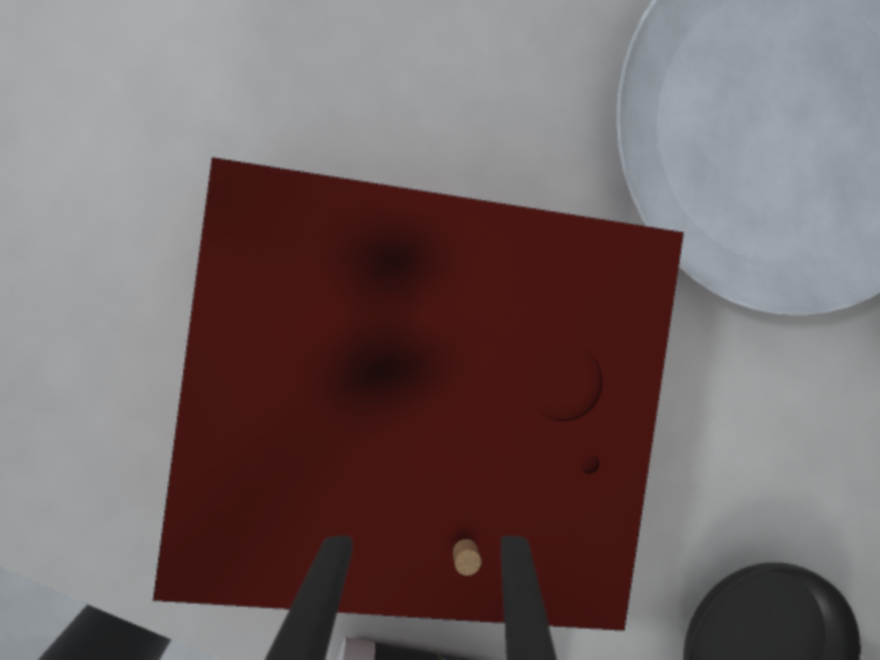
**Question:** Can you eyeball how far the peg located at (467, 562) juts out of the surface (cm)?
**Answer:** 1.0

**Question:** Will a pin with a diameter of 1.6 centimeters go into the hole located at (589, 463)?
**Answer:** No.

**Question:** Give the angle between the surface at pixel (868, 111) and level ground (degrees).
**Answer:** 0

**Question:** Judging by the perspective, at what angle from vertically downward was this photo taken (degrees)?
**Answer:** 8

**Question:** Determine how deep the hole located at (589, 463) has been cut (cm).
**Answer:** 0.4

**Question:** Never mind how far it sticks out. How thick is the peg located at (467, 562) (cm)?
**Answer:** 1.1

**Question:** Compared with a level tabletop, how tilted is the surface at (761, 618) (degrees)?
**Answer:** 0

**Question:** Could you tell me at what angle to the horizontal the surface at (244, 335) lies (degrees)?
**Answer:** 0

